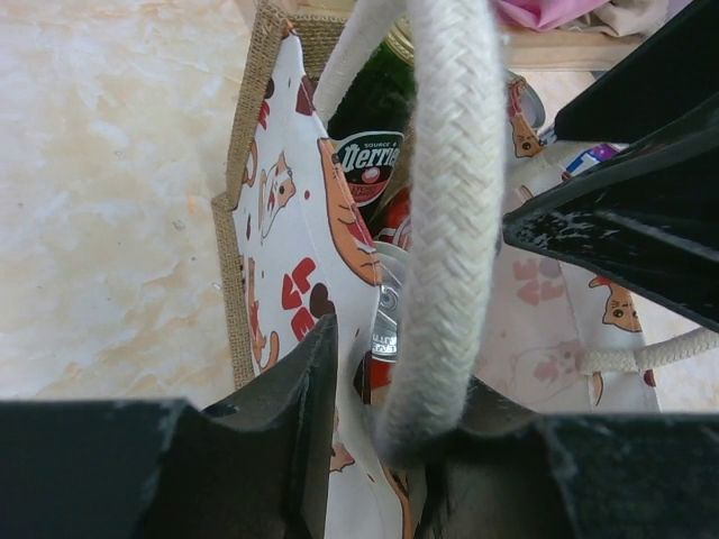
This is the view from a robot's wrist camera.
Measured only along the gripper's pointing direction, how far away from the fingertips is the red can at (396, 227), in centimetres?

7.7 cm

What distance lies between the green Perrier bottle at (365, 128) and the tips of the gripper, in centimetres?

8.9 cm

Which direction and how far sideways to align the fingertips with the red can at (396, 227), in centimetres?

1.4 cm right

